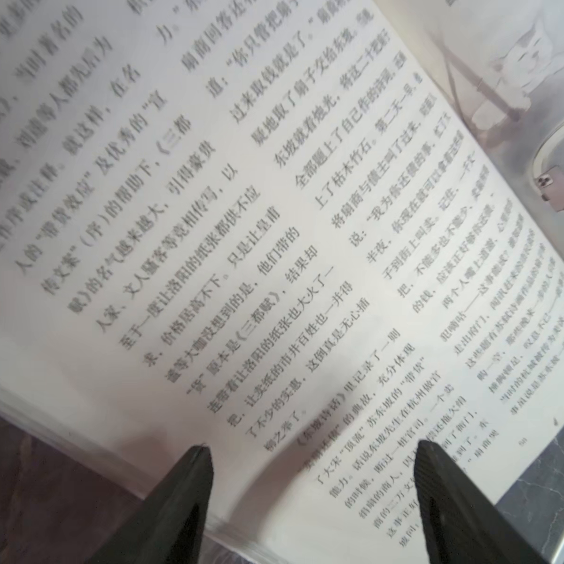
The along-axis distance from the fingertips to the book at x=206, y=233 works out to 2.8 cm.
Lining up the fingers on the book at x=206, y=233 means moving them 3.2 cm left and 5.7 cm up.
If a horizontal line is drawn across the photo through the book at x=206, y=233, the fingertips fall below it.
